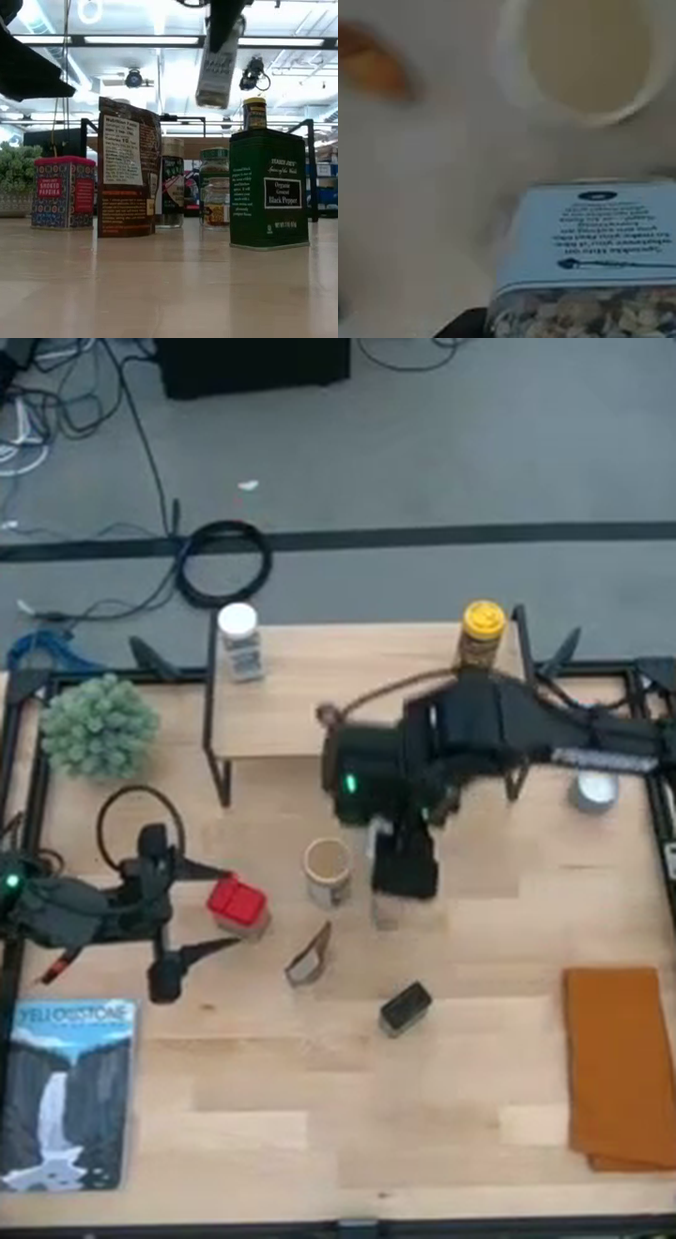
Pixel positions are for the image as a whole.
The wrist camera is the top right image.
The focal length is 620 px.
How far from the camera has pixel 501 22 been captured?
32.7 centimetres

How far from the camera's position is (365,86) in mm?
316

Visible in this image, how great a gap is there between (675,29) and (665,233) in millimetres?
239

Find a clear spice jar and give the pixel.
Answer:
(629, 278)

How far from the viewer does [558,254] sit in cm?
9.5

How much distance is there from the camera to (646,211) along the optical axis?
4.60 inches

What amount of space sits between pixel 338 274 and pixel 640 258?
27.2cm

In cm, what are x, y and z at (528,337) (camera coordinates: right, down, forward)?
(0.3, 2.2, 7.9)

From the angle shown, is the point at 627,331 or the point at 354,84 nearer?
the point at 627,331

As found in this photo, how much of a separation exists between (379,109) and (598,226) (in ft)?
0.794

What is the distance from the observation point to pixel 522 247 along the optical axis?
101 mm

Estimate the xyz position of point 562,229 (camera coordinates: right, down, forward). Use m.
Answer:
(0.010, 0.011, 0.109)

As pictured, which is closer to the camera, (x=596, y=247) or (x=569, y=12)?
(x=596, y=247)

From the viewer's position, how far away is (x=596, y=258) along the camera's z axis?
0.304 ft

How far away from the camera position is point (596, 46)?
0.701 feet

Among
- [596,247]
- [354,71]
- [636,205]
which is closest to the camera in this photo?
[596,247]

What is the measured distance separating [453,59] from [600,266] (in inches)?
9.96

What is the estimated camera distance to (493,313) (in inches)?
3.34
